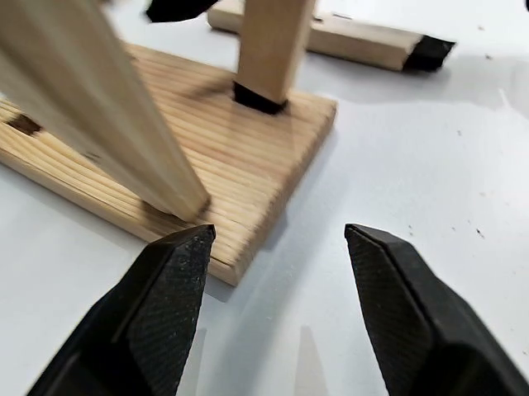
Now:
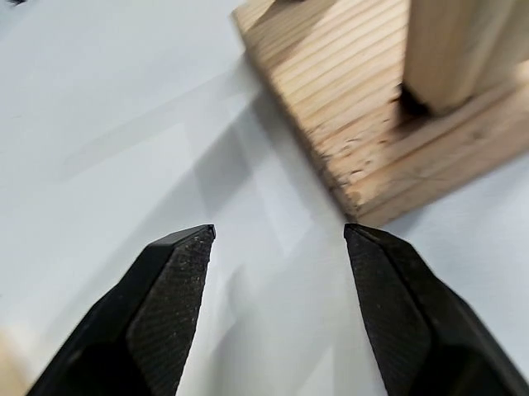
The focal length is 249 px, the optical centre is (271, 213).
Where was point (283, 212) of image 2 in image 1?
[104, 251]
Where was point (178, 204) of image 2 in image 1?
[8, 257]
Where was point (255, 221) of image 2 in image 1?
[79, 262]
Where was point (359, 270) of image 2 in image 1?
on the gripper
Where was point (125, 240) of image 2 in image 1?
out of view
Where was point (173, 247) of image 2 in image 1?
on the gripper
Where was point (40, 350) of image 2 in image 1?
out of view
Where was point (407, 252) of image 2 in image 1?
on the gripper
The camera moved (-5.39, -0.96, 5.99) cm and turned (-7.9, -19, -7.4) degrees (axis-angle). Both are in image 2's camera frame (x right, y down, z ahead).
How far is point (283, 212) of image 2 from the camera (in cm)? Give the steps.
In image 1: (104, 251)
Lens distortion: small
With the camera's turn undone = (104, 251) rotated by (7.9, 19, 7.4) degrees = (205, 200)
Disparity in x = 205 - 283 = -78 px
Pixels from centre = 205 - 271 = -66 px
Depth = (focal length * move right - pixels from centre * move ahead) / disparity = (249 * (-5.39) - (-66) * 5.99) / (-78) = (-1342.11 - (-395.34)) / (-78) = -946.77 / (-78) = 12.1 cm
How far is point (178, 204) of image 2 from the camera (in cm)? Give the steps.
In image 1: (8, 257)
Lens distortion: small
With the camera's turn undone = (8, 257) rotated by (7.9, 19, 7.4) degrees = (141, 194)
Disparity in x = 141 - 178 = -37 px
Pixels from centre = 141 - 271 = -130 px
Depth = (focal length * move right - pixels from centre * move ahead) / disparity = (249 * (-5.39) - (-130) * 5.99) / (-37) = (-1342.11 - (-778.7)) / (-37) = -563.41 / (-37) = 15.2 cm
